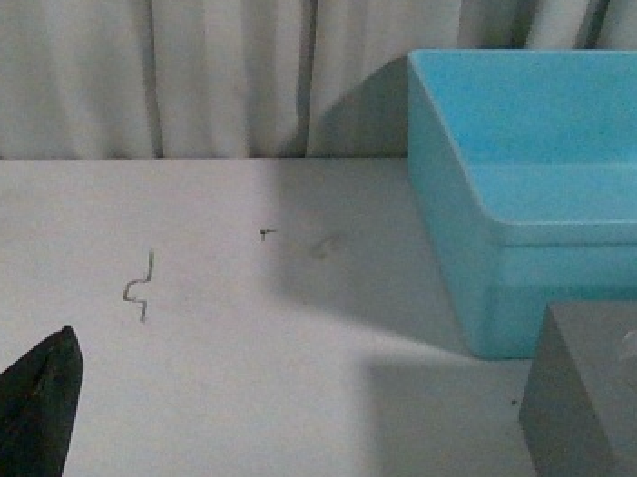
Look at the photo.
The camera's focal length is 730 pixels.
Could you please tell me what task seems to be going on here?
Not clear from this photo

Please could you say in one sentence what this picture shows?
It shows a light blue open container and a grey boxy object on a pale tabletop in front of curtains.

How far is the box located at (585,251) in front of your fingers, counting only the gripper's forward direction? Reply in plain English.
The remaining forward travel before the fingers are even with the box located at (585,251) is 22.8 centimetres.

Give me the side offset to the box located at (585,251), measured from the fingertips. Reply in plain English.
Measured left/right from the fingertips, the box located at (585,251) sits 14.1 centimetres to the right.

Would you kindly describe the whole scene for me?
A light blue open container stands on a pale tabletop, with a grey boxy object in front of it at the lower right. A dark, pointed shape reaches in at the lower left, and the tabletop has a squiggly line and a few small marks on it. Pale curtains hang behind the table.

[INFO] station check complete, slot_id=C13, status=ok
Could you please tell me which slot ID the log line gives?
C13

